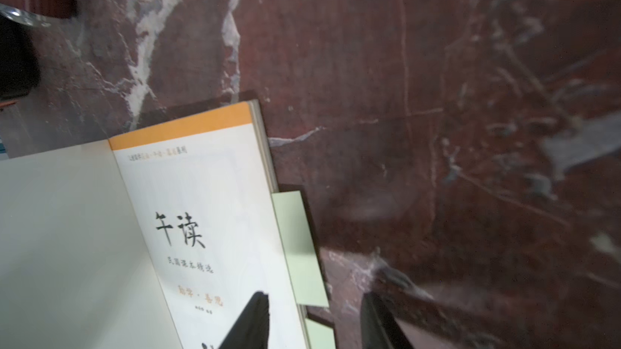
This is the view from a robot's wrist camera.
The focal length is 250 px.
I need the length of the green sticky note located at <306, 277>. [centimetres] I'd say 5.3 centimetres.
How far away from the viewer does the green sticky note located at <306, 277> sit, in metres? It's about 0.115 metres away.
